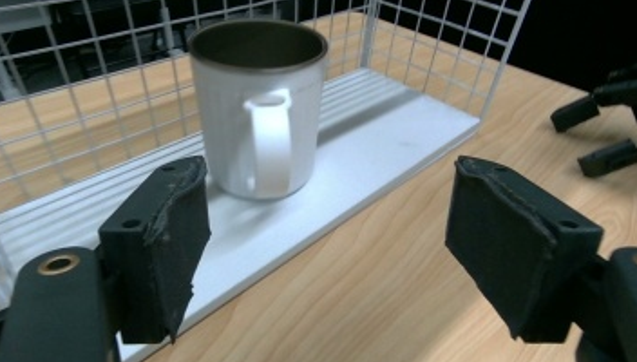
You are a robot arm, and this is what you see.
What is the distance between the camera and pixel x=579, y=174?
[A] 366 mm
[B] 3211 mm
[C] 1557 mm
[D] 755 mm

A

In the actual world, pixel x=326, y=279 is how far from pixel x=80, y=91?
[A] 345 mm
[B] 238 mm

A

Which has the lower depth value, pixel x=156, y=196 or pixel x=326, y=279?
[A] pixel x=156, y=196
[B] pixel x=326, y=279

A

